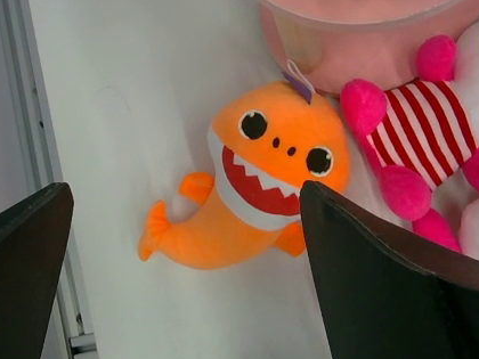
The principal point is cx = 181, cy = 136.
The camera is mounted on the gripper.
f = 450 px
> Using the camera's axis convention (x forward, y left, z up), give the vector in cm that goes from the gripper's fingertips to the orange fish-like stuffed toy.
(19.1, -7.3, 1.8)
